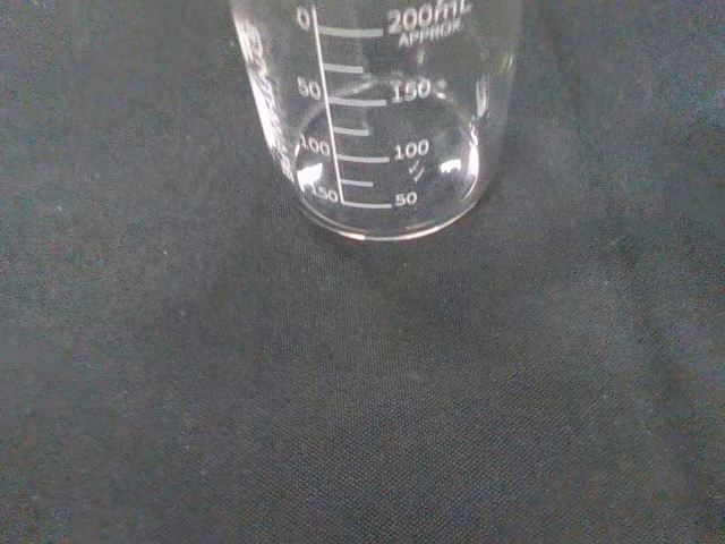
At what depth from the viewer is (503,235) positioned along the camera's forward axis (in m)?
0.185

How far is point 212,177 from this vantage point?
20.3 cm

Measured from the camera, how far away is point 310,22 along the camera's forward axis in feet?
0.446

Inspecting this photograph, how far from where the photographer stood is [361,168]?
0.169m

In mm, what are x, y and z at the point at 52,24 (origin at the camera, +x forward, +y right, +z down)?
(245, -109, -87)

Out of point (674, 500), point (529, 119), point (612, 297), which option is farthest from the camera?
point (529, 119)

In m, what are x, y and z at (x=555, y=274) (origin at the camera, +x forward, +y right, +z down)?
(0.178, 0.049, 0.000)

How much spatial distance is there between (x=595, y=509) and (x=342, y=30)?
0.366 ft

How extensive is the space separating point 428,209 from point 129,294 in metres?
0.082

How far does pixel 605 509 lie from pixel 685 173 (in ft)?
0.318

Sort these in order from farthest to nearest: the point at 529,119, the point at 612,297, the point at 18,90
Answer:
the point at 18,90, the point at 529,119, the point at 612,297

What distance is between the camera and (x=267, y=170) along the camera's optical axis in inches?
7.99

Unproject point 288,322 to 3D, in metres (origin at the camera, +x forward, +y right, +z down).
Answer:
(0.176, -0.020, 0.013)

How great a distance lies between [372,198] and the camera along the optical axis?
17.8 centimetres

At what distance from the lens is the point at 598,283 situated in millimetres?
176

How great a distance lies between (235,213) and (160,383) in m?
0.053

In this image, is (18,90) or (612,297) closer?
(612,297)

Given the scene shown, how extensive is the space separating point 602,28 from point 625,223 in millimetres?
77

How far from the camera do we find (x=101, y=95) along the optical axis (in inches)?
8.82

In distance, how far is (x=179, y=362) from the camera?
17.2 cm

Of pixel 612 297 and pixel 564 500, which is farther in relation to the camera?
pixel 612 297

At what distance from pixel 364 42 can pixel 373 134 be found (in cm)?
2.6
